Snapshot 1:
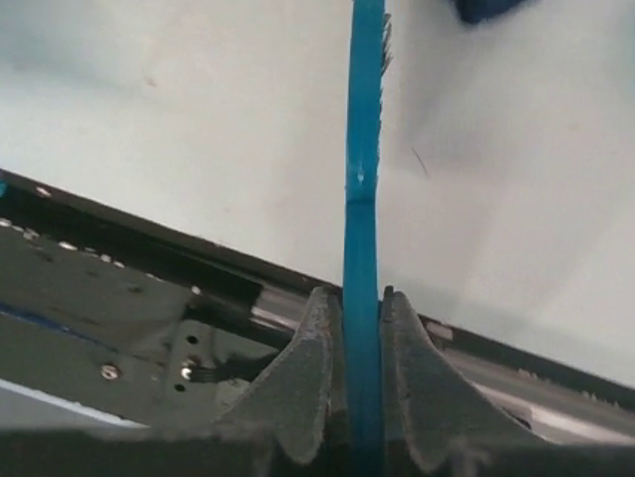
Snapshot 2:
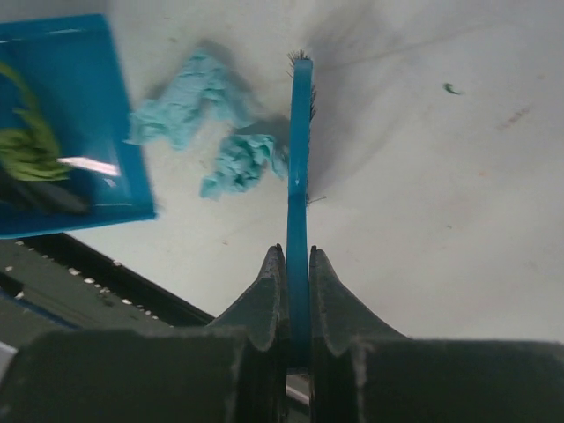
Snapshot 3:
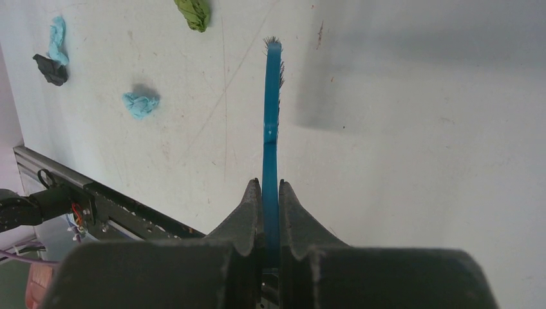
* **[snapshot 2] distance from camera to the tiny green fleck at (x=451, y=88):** 21.7 cm
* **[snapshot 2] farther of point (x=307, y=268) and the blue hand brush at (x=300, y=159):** The blue hand brush at (x=300, y=159)
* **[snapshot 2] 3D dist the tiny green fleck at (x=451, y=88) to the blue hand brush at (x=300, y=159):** 12.7 cm
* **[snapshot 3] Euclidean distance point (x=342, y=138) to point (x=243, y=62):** 13.2 cm
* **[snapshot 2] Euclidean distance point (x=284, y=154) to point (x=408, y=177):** 8.5 cm
